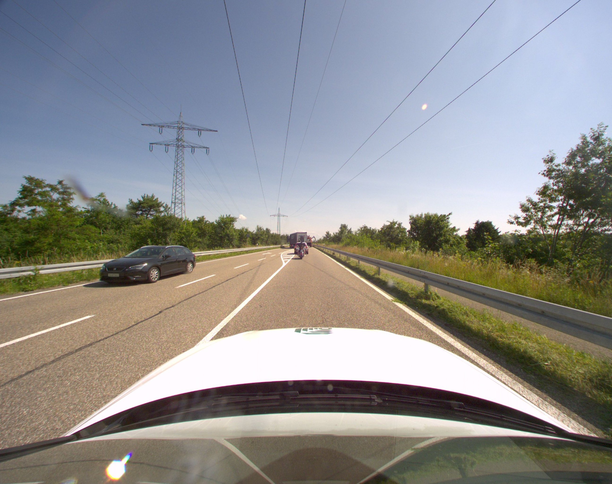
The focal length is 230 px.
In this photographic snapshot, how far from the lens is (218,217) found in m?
37.8

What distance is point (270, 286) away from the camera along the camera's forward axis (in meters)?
7.98

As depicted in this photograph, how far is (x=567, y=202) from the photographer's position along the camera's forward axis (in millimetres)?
12618

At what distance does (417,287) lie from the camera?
679 centimetres

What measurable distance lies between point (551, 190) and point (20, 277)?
24.4 m

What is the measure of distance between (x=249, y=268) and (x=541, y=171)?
18.3 meters

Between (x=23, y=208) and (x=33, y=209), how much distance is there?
235 cm

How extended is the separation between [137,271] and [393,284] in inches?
384

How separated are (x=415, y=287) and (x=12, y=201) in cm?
2240

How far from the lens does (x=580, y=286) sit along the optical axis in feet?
17.5

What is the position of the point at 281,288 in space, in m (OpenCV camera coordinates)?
(-0.98, 1.59, 7.72)

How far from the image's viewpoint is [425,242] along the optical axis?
28500 millimetres

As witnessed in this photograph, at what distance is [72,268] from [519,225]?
1043 inches

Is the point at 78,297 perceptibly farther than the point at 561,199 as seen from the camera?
No

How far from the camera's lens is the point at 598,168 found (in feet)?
37.8

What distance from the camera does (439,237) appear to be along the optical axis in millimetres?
26309

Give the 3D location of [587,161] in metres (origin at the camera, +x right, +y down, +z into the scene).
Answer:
(14.42, -4.09, 11.93)

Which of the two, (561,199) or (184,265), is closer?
(184,265)

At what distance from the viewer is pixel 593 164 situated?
12165 millimetres

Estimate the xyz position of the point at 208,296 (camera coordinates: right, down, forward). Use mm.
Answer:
(-2914, 1564, 6535)

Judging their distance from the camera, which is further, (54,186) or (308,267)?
(54,186)

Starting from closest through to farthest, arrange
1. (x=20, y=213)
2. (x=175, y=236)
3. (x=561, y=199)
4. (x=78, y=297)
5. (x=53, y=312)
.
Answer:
(x=53, y=312), (x=78, y=297), (x=561, y=199), (x=20, y=213), (x=175, y=236)

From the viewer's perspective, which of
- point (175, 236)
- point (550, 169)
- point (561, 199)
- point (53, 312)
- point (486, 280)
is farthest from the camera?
point (175, 236)
